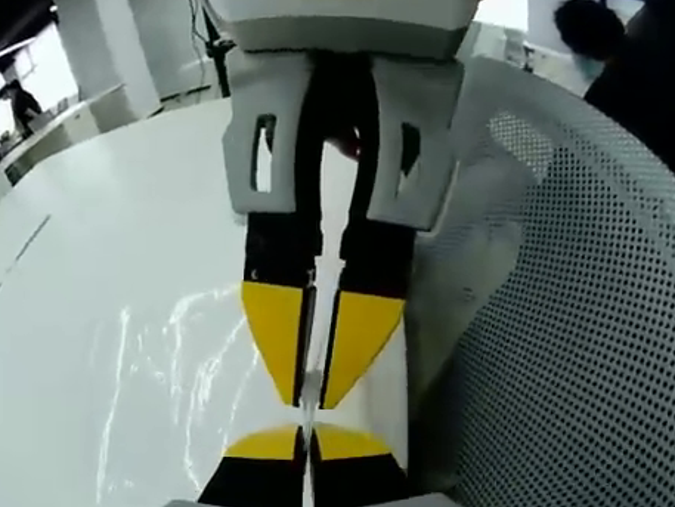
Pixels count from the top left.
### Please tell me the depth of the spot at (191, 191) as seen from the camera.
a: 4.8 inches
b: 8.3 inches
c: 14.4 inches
c: 14.4 inches

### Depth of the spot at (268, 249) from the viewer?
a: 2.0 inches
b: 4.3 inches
b: 4.3 inches

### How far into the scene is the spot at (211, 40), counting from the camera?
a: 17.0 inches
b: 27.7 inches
b: 27.7 inches

